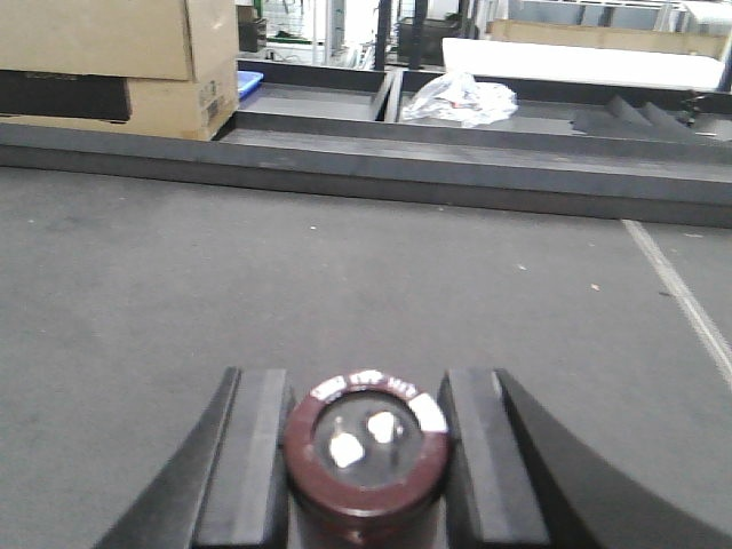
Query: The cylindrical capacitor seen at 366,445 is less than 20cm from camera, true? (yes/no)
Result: yes
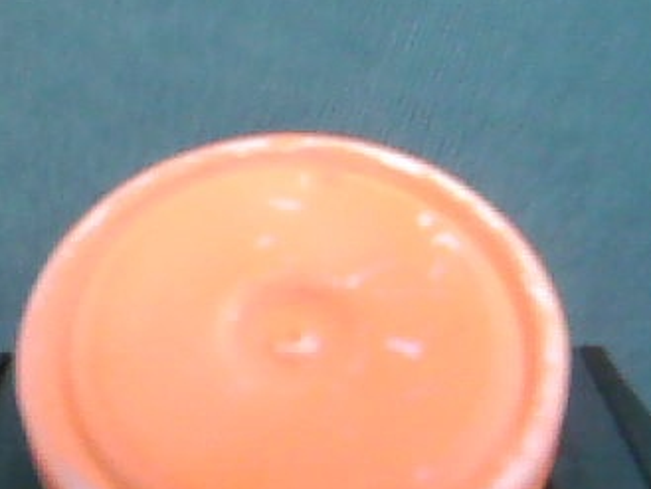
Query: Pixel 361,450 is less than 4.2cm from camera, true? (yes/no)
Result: no
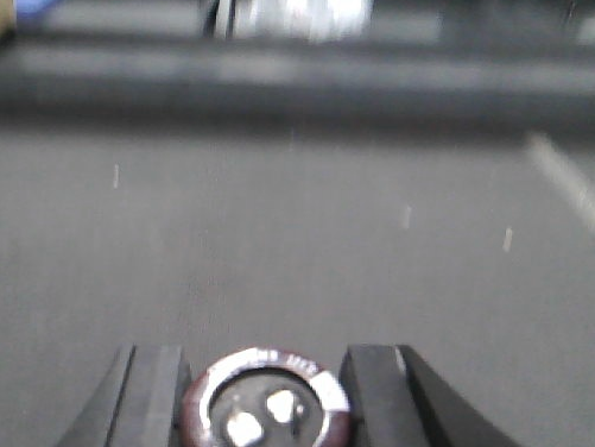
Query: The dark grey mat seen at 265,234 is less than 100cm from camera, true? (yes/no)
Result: yes
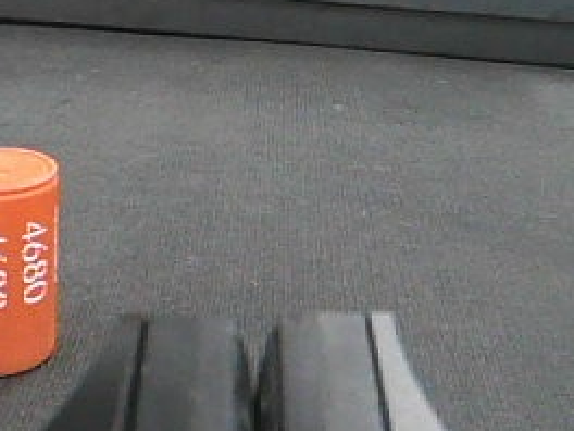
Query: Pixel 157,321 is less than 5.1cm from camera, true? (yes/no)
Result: no
